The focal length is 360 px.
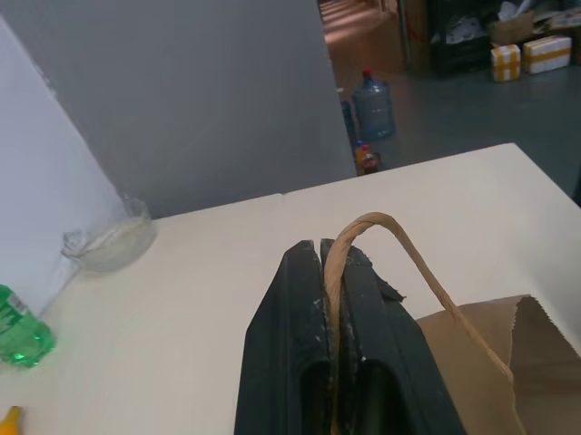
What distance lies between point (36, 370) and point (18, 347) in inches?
1.75

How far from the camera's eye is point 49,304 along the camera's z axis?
609mm

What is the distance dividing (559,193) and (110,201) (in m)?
0.83

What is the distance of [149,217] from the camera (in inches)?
26.23

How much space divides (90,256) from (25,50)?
0.43 meters

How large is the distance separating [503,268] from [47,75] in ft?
2.80

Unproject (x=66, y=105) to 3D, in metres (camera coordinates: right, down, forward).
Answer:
(-0.467, -0.240, 0.739)

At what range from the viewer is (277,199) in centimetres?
64.9

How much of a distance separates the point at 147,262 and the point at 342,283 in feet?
1.99

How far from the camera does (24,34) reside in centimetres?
66.8

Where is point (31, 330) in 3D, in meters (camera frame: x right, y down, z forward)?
(-0.363, 0.154, 0.496)

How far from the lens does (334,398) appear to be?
2.49 inches

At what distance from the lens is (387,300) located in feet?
0.23

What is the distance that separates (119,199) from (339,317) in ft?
2.88

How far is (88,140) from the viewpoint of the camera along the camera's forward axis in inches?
30.43

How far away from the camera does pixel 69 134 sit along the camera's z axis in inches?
29.01

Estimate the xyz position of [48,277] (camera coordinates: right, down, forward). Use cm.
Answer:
(-43.0, 10.2, 62.9)

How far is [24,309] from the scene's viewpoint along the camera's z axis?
491mm
